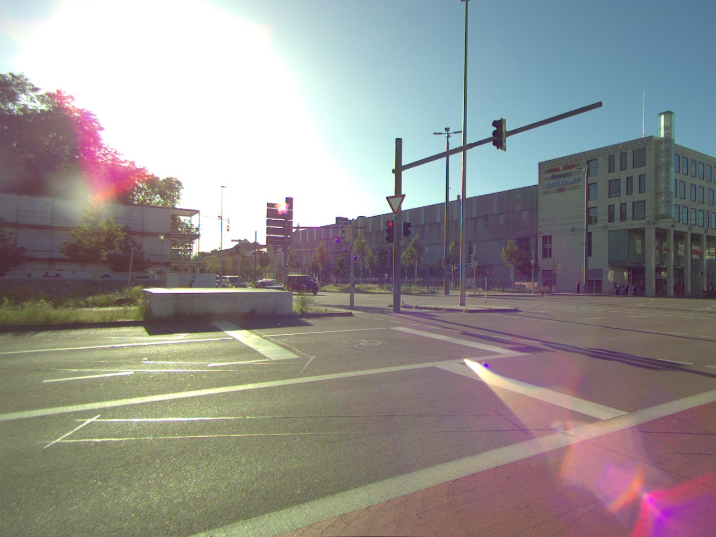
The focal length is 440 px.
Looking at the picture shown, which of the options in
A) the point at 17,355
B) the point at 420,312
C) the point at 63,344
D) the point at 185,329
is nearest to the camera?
the point at 17,355

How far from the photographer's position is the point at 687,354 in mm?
7979

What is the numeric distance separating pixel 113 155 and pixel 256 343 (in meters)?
51.8

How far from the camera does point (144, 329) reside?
10.0 meters

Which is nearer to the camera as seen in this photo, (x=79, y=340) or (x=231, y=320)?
(x=79, y=340)

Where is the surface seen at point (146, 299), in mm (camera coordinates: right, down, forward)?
(-5740, 800, 12198)

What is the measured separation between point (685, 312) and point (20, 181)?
55748 millimetres

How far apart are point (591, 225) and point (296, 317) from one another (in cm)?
6454

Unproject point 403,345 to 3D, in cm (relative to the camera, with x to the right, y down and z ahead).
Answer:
(90, 146, 859)

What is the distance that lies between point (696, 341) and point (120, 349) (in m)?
11.8

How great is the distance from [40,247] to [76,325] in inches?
1460

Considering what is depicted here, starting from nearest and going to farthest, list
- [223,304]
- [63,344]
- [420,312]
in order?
[63,344] → [223,304] → [420,312]

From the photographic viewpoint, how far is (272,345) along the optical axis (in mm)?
8242

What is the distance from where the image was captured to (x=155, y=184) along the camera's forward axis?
68598 millimetres

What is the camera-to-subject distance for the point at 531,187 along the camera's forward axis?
74241mm

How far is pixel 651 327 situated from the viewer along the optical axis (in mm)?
11965

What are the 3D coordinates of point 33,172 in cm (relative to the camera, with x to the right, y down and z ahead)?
(-3412, -971, 4786)

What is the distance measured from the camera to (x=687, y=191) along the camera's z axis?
210 feet

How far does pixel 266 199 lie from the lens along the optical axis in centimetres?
3291

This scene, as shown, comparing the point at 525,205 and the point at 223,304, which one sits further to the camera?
the point at 525,205

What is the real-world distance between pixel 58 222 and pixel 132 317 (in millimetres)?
37116

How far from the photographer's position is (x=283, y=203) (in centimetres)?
3349

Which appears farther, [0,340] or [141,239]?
[141,239]
